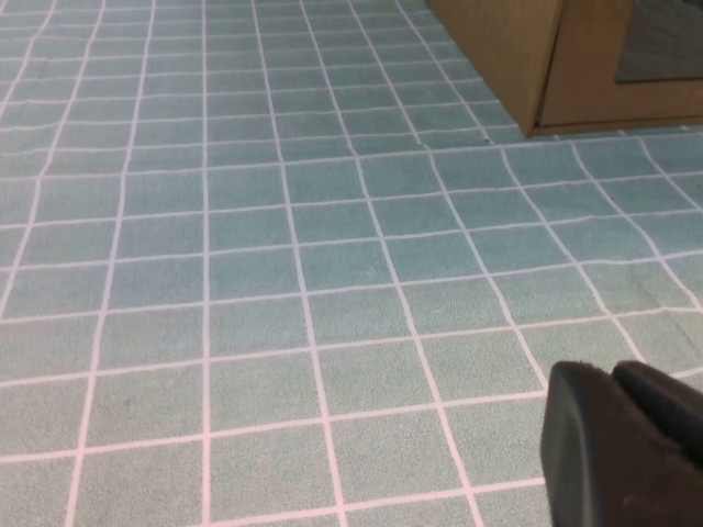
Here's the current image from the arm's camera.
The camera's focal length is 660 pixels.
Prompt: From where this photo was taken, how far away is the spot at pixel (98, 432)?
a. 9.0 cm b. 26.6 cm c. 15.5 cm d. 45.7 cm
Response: b

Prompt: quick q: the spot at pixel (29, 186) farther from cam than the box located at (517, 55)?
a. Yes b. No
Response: b

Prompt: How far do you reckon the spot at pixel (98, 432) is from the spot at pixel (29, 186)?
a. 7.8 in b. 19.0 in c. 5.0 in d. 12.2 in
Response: a

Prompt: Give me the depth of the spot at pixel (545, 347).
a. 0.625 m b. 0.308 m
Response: b

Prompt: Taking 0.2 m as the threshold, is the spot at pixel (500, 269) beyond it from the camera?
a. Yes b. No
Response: a

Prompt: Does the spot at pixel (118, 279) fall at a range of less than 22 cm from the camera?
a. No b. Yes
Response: a

